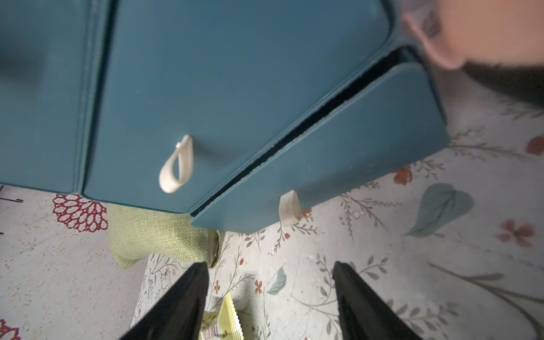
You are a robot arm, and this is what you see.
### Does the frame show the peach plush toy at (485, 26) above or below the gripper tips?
Above.

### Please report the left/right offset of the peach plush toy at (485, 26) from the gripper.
Right 6 cm.

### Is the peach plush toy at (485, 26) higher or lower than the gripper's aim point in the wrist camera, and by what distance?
Up 10 cm.

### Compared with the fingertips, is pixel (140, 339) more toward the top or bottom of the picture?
Bottom.

